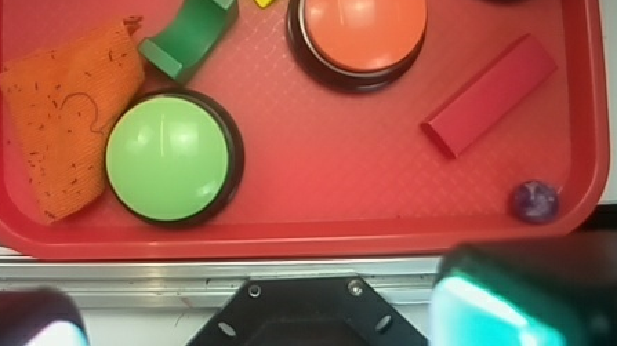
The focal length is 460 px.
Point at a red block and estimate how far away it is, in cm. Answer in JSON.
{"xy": [490, 94], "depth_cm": 28.2}
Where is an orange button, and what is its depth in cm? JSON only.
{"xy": [363, 11], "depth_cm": 26.1}
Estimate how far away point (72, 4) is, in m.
0.294
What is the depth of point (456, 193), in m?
0.294
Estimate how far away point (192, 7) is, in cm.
27.5
